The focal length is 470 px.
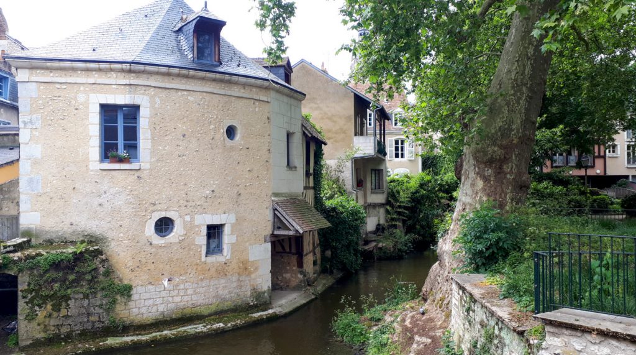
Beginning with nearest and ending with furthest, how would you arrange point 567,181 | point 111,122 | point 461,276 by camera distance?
point 461,276 → point 111,122 → point 567,181

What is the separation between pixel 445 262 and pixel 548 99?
780 cm

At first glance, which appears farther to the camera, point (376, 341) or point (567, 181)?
point (567, 181)

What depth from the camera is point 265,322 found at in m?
11.2

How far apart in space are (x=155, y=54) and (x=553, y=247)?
29.2 feet

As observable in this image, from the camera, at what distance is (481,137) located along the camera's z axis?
838 cm

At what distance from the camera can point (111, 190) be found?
9.95 meters

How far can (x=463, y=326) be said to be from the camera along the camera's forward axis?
6.33 metres

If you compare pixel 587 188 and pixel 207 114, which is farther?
pixel 587 188

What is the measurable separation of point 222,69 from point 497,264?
766 centimetres

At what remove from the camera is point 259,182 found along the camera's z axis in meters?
11.7

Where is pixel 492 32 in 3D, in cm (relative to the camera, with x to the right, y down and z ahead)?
(432, -360, 1160)

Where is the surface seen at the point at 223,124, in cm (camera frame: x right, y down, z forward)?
(-224, -126, 1105)

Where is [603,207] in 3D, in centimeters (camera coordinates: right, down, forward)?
(884, 92, 1449)

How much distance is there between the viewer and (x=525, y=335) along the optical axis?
4391 mm

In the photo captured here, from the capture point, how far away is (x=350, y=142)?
21.2 meters

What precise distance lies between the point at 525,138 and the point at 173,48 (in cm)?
802

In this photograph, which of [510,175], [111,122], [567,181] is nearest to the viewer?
[510,175]

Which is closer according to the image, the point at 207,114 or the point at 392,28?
the point at 392,28

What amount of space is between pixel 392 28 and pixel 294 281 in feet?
26.3

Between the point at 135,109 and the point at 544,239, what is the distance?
8.38 m

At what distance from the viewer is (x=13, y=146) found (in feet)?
44.5

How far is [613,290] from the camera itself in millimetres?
4105
